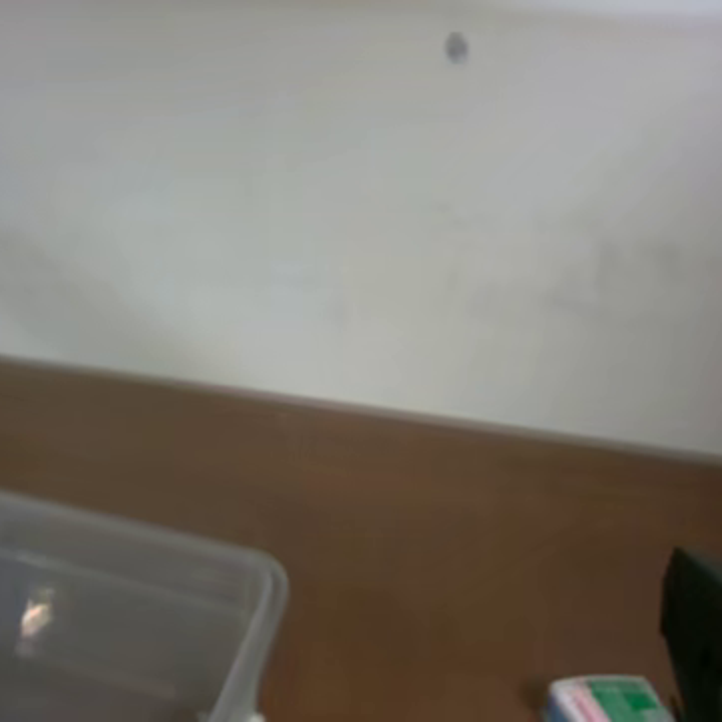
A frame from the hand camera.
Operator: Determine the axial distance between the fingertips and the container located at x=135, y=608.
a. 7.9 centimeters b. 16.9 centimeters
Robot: b
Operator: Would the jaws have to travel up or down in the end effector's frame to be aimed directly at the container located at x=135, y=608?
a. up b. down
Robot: b
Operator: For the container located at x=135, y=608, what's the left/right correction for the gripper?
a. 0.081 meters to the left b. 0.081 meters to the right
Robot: a
